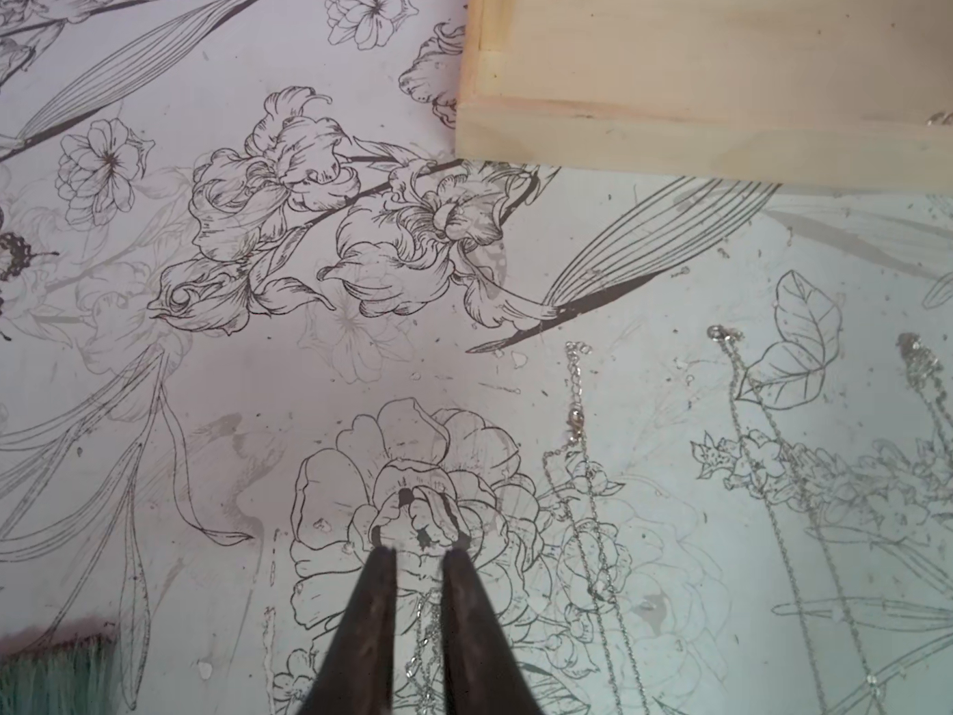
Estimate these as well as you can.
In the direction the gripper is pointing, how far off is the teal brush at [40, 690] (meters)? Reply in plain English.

Only counting the approach direction, the teal brush at [40, 690] is forward of the fingertip plane by 0.033 meters.

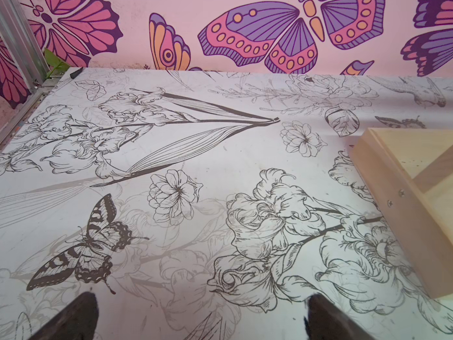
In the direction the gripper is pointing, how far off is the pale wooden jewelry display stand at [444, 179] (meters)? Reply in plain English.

Only counting the approach direction, the pale wooden jewelry display stand at [444, 179] is forward of the fingertip plane by 0.095 meters.

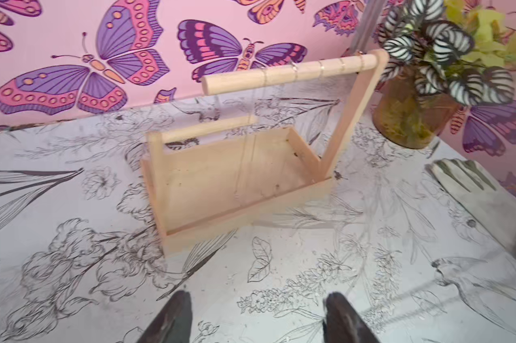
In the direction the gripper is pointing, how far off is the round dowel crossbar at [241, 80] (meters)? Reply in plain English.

Only counting the approach direction, the round dowel crossbar at [241, 80] is forward of the fingertip plane by 0.202 meters.

